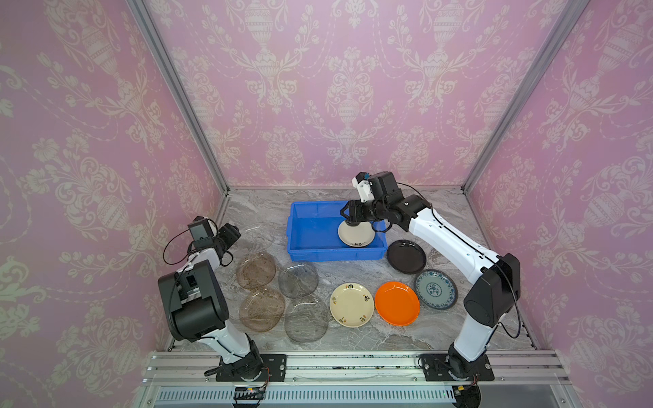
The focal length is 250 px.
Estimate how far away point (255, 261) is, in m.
0.992
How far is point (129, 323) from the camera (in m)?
0.697
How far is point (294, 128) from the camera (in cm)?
102.3
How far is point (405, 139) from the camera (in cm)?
106.3
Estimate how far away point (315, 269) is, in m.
0.956
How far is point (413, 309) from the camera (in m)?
0.848
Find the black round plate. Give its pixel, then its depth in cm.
(406, 257), 96.4 cm
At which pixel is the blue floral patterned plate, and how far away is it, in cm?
(435, 289), 91.0 cm
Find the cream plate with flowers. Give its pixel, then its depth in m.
(351, 305), 0.873 m
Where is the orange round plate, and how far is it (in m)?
(397, 304), 0.865 m
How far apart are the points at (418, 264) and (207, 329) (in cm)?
73.1
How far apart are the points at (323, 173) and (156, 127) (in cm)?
65.7
